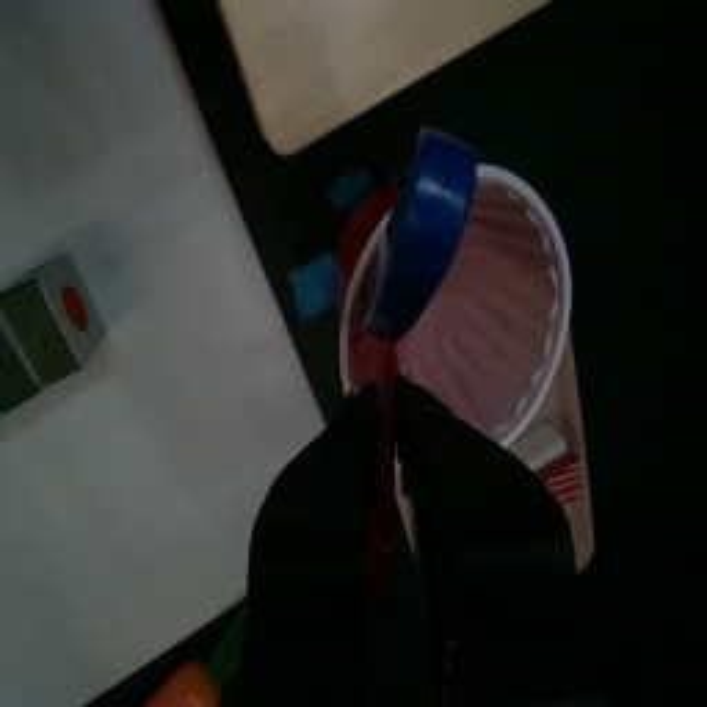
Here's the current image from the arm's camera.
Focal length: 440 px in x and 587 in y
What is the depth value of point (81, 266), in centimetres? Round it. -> About 24 cm from the camera.
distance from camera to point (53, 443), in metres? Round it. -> That's 0.27 m.
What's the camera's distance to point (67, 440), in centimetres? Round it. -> About 27 cm.
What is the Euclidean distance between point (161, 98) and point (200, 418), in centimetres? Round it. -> My estimate is 15 cm.
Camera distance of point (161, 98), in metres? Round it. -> The camera is 0.23 m from point (161, 98).
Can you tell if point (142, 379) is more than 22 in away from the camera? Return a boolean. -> False
